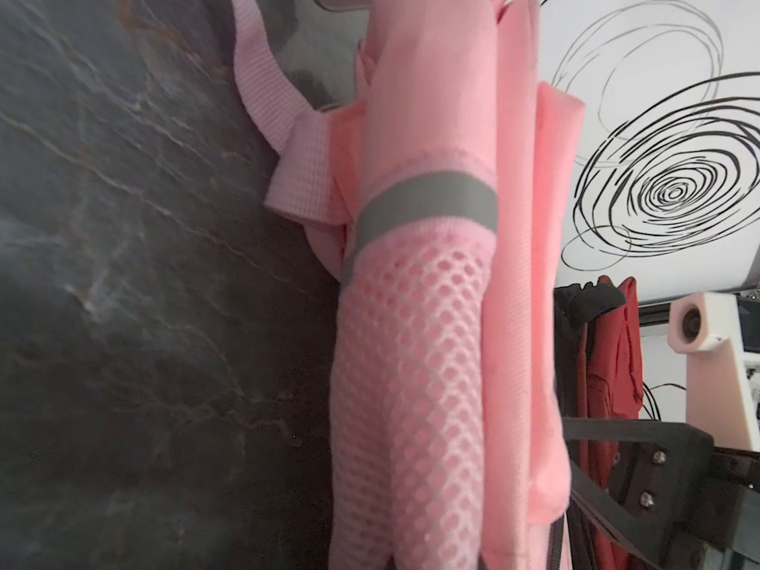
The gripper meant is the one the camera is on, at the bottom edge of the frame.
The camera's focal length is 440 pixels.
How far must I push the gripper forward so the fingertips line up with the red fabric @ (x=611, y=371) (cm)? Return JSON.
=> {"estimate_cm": 31}
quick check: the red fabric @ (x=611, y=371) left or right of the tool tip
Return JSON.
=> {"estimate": "right"}
